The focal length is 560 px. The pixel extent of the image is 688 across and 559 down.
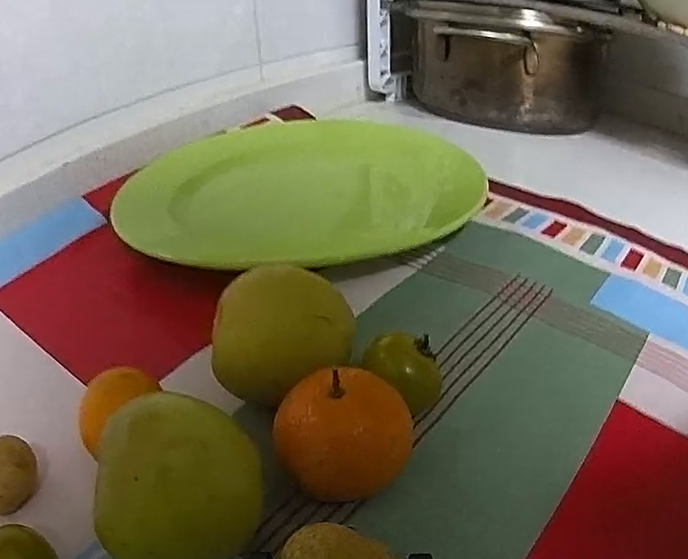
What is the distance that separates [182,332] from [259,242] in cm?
7.2

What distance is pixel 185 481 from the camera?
11.9cm

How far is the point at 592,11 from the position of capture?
38.4 centimetres

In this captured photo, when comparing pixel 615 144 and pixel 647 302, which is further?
pixel 615 144

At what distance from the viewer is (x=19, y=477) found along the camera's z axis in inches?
5.91

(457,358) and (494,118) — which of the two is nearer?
(457,358)

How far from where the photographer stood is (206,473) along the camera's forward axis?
0.401 ft

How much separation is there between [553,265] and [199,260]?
0.174 metres

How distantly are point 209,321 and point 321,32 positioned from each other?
1.241 ft

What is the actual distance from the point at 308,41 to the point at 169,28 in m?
0.155

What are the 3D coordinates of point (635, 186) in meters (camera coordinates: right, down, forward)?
(0.221, -0.084, 0.388)

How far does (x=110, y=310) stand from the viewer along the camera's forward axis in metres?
0.253

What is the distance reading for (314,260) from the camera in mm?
242

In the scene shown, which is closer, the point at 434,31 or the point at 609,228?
the point at 609,228

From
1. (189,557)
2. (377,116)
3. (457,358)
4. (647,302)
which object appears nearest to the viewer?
(189,557)

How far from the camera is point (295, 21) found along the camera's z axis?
478mm

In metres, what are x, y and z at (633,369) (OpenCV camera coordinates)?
(0.119, 0.031, 0.205)

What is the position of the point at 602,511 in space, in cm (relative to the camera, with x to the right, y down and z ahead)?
(8.2, 6.8, 14.9)

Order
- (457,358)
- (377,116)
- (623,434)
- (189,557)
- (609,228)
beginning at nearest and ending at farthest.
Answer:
(189,557) < (623,434) < (457,358) < (609,228) < (377,116)

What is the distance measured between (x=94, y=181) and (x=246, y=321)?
0.248 metres

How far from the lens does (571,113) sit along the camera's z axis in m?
0.469

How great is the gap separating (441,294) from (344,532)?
155 mm

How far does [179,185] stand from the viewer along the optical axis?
1.134 feet
